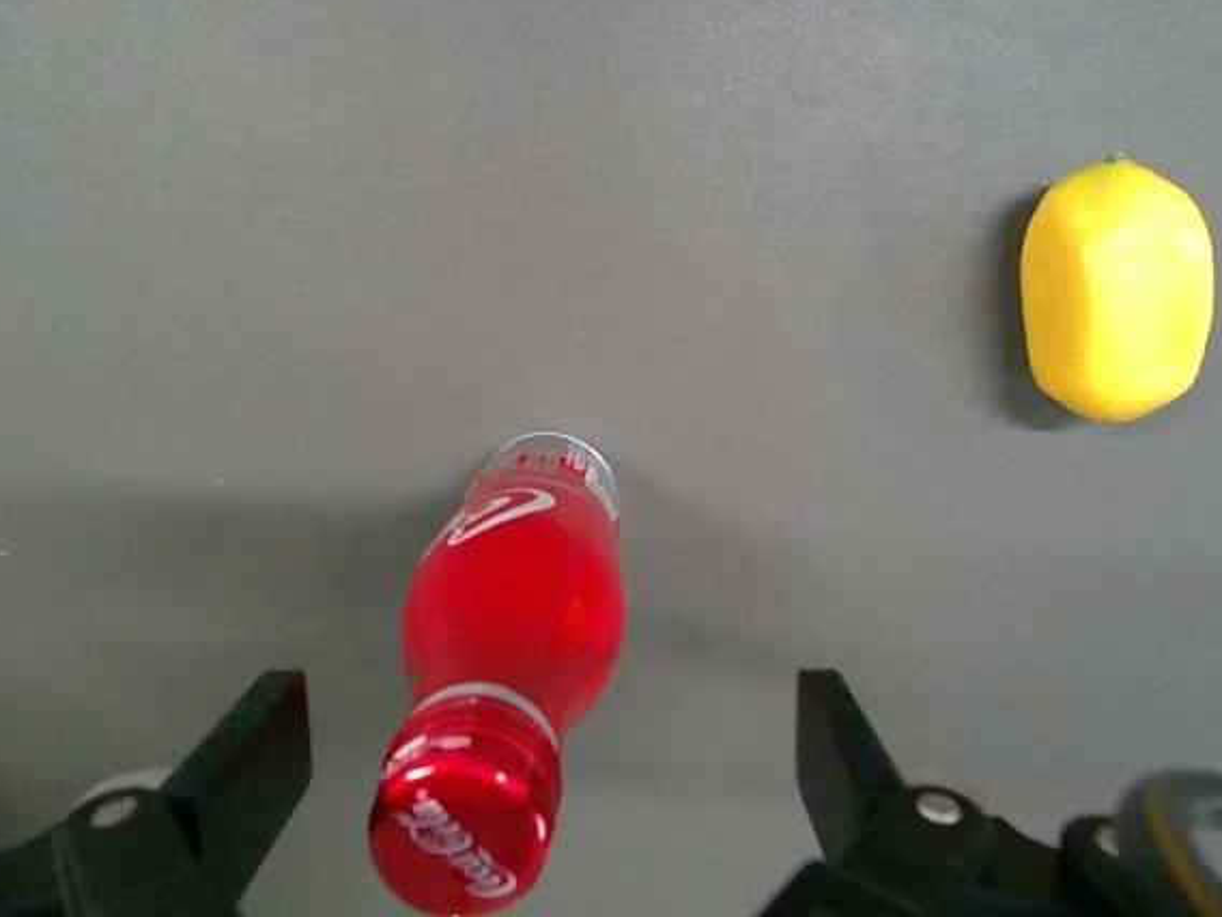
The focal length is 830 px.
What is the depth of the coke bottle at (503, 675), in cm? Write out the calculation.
Actual size ≈ 3.9 cm
Opposite edges: (405, 659), (601, 691)
Size in pixels = √((601 - 405)² + (691 - 659)²) = 199 px
Distance = focal length × actual size / size in pixels = 830 × 3.9 / 199 = 16.3 cm
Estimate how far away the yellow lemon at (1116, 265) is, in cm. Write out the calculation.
Actual size ≈ 8.3 cm
Opposite edges: (1116, 158), (1116, 420)
Size in pixels = 420 - 158 = 262 px
Distance = focal length × actual size / size in pixels = 830 × 8.3 / 262 = 26.3 cm
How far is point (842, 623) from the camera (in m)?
0.307
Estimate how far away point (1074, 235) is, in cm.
25.5
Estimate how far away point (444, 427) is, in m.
0.296
